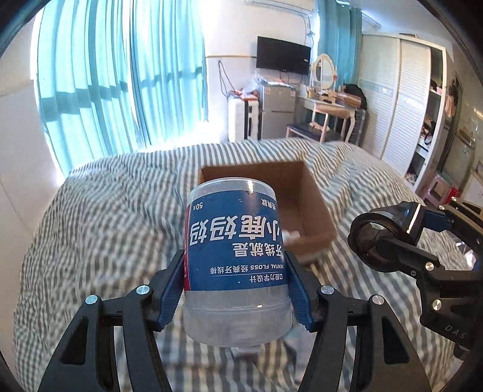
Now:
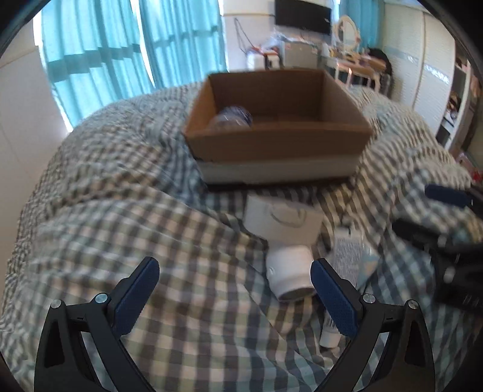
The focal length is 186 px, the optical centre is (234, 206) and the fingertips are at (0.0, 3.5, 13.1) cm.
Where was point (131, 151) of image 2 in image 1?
[140, 244]
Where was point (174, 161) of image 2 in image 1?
[175, 249]
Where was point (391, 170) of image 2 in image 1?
[352, 250]
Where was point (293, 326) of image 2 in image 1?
[275, 371]
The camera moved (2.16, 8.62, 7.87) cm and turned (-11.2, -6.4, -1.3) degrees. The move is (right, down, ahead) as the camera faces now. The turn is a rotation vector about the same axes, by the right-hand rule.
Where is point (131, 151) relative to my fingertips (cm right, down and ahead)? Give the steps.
Same point in image 1: (140, 244)
Lens distortion: too large to triangulate
Estimated depth ≈ 24.1 cm
Right of the camera ≈ -15.6 cm
Down from the camera ≈ -8.3 cm
From the fingertips = (right, down, depth) - fingertips = (-15.6, -8.3, 24.1) - (0.0, 3.5, 13.1) = (-15.6, -11.8, 11.0) cm
Would closing now pinch that exact spot? no
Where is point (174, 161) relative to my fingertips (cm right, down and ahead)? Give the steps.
Same point in image 1: (175, 249)
Lens distortion: too large to triangulate
Estimated depth ≈ 29.1 cm
Right of the camera ≈ -10.1 cm
Down from the camera ≈ -7.5 cm
From the fingertips = (right, down, depth) - fingertips = (-10.1, -7.5, 29.1) - (0.0, 3.5, 13.1) = (-10.1, -11.0, 16.0) cm
Would closing now pinch that exact spot? no
